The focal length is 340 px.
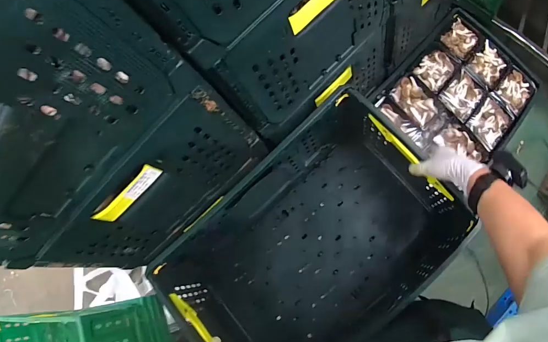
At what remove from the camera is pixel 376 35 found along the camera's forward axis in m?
0.70

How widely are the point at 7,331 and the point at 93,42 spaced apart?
0.88m

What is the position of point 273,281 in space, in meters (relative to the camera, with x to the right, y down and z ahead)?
(0.006, 0.307, 0.912)

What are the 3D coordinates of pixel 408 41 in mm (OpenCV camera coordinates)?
(393, -355, 854)

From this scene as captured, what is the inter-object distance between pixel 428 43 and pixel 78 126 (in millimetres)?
1035

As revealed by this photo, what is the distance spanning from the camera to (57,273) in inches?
62.95

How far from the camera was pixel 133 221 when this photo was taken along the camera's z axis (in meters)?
0.53

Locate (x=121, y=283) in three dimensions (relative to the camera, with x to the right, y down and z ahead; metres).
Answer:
(-0.721, 0.554, 1.458)

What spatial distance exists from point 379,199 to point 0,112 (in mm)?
865

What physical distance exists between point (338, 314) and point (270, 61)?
2.260 ft

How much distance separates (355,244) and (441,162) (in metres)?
0.42

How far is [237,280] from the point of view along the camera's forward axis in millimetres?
921

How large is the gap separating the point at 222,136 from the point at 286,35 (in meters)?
0.19

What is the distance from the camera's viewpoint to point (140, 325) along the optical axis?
0.69 m

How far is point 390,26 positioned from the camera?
0.72 m

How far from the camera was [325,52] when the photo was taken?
23.62 inches

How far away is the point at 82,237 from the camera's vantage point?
0.46 meters

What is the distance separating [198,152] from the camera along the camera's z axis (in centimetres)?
51.0
